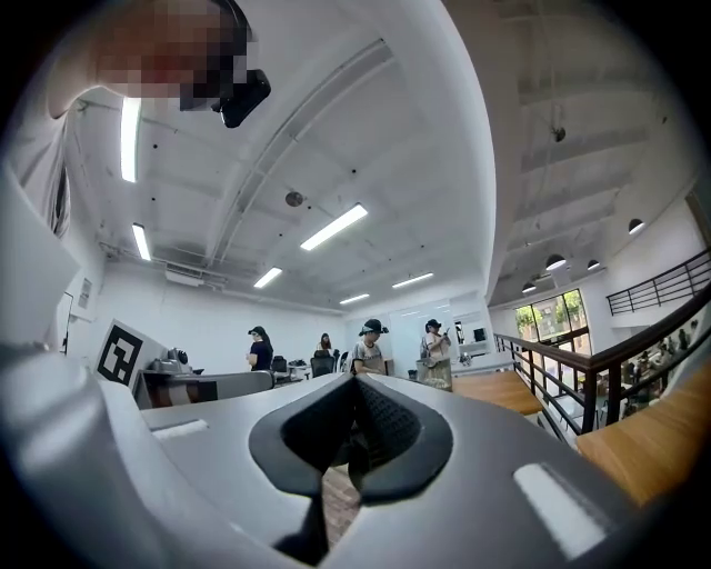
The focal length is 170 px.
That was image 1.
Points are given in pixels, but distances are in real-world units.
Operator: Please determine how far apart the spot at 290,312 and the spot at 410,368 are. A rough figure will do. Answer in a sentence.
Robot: They're about 4.3 m apart.
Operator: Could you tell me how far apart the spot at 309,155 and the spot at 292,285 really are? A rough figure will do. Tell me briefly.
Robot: 4.1 m or so.
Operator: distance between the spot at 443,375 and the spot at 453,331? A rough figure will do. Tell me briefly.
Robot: About 3.9 m.
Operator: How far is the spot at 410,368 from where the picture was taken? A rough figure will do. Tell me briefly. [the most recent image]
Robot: 4.9 m from the camera.
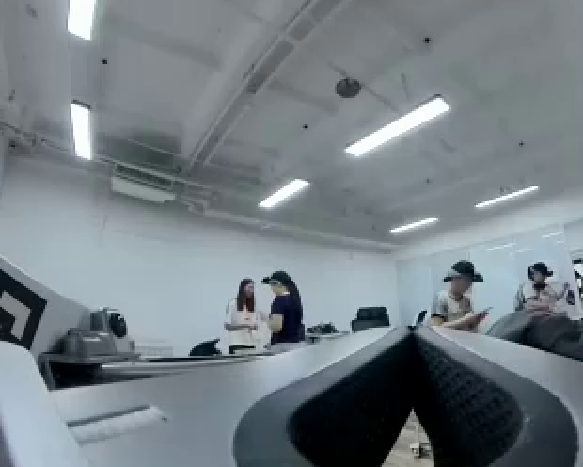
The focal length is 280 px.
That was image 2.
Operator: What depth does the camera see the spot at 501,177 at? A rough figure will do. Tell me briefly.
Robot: Close to 4.5 m.
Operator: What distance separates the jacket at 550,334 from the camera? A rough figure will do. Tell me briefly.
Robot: Approximately 0.4 m.
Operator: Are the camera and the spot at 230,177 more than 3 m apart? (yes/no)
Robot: Yes.
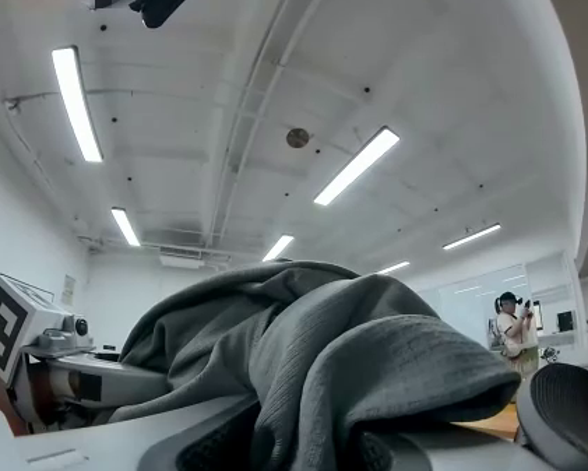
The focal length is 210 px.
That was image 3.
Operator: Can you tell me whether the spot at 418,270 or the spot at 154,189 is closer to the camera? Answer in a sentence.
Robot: Pretty sure it's the spot at 154,189.
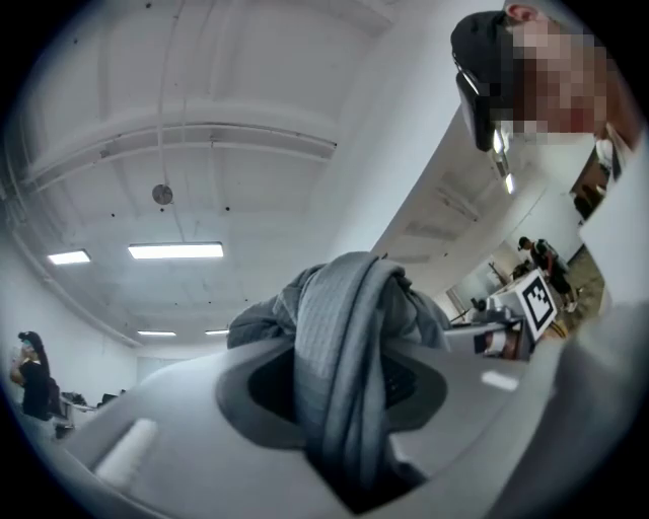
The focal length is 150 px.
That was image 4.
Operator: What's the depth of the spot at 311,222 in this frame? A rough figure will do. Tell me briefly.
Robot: Around 2.3 m.
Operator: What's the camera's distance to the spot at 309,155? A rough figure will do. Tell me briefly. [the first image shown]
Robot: 1.9 m.
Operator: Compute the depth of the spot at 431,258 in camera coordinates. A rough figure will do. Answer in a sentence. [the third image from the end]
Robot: That's 5.8 m.
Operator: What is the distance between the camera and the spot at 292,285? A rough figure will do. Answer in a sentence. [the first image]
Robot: It's about 5.3 m away.
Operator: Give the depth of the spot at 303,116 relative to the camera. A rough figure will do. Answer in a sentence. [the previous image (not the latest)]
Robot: I'd estimate 2.4 m.
